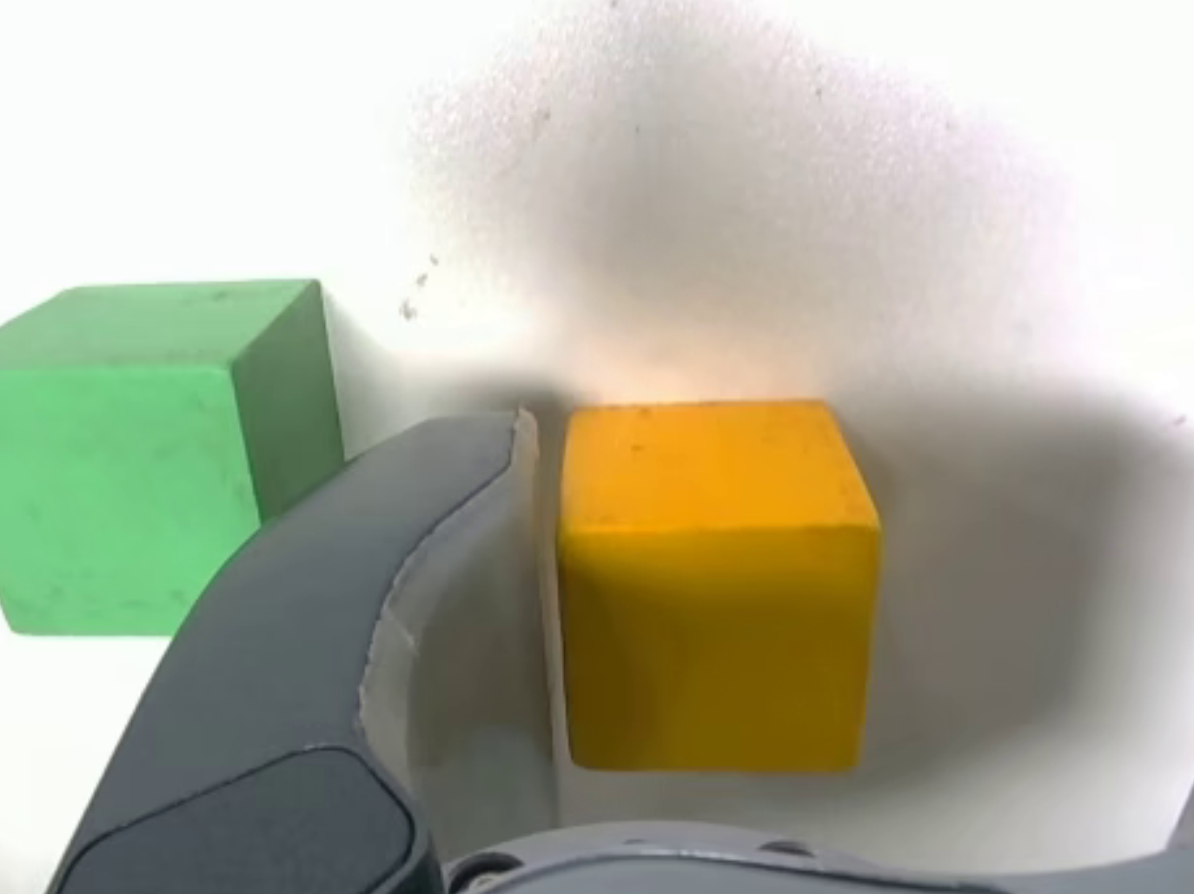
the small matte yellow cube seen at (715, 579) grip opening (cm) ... 4
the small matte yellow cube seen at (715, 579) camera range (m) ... 0.12
